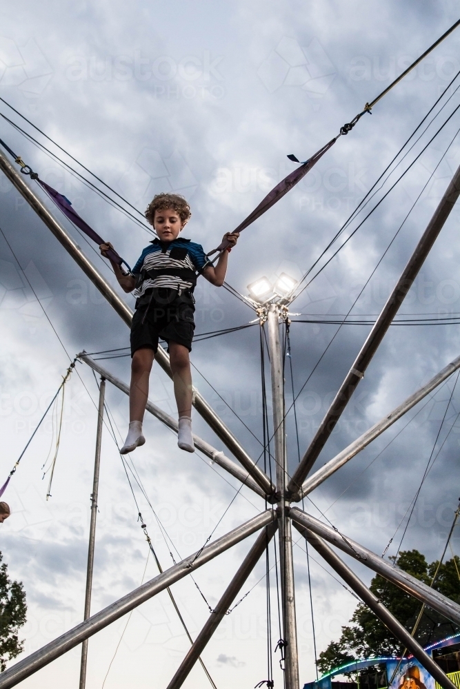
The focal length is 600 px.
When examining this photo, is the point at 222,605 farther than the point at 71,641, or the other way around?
the point at 222,605

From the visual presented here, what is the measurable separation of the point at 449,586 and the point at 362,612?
6.01 metres

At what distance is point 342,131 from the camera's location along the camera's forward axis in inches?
201

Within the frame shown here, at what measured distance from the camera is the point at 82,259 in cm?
491

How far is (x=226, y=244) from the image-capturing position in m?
4.32

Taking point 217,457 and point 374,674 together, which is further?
point 374,674

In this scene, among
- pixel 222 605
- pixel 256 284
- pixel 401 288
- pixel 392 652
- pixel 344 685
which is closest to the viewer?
pixel 401 288

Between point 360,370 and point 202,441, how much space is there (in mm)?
3435

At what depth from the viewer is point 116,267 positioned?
434 centimetres

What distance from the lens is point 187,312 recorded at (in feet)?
13.1

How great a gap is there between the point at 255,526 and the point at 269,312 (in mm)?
3198

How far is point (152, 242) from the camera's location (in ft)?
14.5

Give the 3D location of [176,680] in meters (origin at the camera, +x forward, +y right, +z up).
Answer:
(7.50, -0.67, -4.20)

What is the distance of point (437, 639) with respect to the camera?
58.1ft

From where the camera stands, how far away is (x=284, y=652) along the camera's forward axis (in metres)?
6.71

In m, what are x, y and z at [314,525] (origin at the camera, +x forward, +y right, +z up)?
(7.61, 1.07, -2.29)

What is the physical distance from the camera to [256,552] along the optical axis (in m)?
7.94

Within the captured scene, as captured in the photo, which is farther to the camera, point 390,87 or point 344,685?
point 344,685

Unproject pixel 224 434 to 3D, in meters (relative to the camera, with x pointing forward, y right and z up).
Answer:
(6.95, -0.06, -1.04)

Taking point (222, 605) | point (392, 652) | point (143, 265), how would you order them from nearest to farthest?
point (143, 265), point (222, 605), point (392, 652)

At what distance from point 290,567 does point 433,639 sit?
1375 cm

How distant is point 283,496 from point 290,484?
26cm

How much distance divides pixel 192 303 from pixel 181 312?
0.16m
